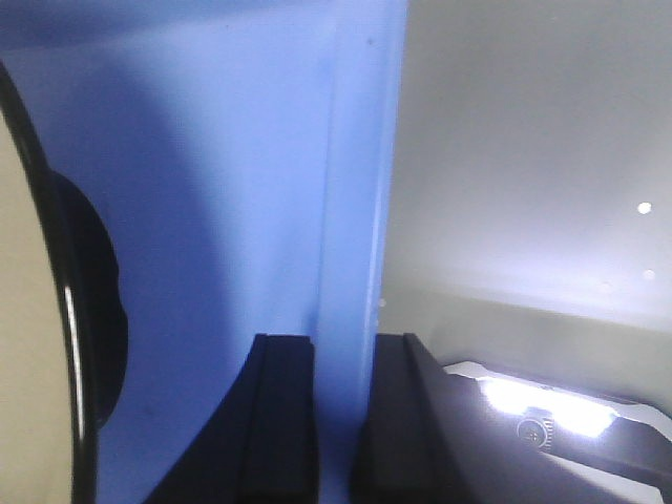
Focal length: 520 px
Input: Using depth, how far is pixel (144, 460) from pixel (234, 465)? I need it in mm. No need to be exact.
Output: Around 154 millimeters.
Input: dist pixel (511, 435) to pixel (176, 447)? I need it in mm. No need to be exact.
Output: Around 158 millimeters.
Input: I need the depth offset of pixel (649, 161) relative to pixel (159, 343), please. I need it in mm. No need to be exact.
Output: Around 807 millimeters.
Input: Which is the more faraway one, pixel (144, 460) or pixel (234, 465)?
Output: Pixel (144, 460).
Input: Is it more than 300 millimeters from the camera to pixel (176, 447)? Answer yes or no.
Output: No.
